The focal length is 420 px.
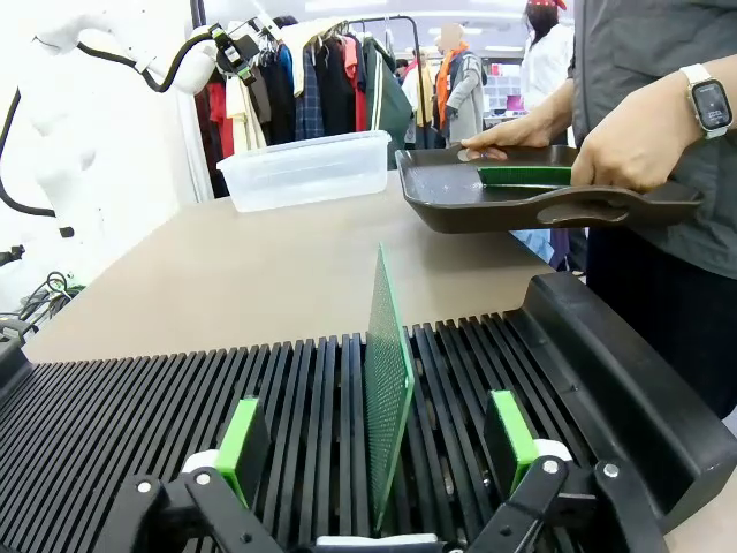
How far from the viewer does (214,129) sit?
200.7cm

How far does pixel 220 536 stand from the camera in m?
0.079

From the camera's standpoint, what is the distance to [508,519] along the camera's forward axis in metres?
0.082

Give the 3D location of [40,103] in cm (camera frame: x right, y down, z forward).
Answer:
(-72.0, -40.0, 63.8)

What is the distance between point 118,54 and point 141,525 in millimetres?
1068

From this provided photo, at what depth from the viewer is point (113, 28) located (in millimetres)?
689

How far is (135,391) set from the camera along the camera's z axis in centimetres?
24.1

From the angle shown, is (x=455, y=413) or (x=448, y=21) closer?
(x=455, y=413)

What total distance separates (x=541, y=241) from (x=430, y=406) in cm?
185.6

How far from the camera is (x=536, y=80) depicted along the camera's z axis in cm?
201.3

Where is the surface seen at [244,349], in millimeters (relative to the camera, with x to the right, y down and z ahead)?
(-87, 45, 278)

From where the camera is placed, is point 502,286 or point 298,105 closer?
point 502,286

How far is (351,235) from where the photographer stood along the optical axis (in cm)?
53.6

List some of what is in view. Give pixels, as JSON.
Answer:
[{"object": "PCB", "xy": [390, 369]}]

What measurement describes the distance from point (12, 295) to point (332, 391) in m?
1.220

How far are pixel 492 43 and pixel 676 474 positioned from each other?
9379mm

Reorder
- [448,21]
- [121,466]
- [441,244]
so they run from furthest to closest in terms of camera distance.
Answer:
[448,21], [441,244], [121,466]

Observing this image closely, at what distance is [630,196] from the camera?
284mm
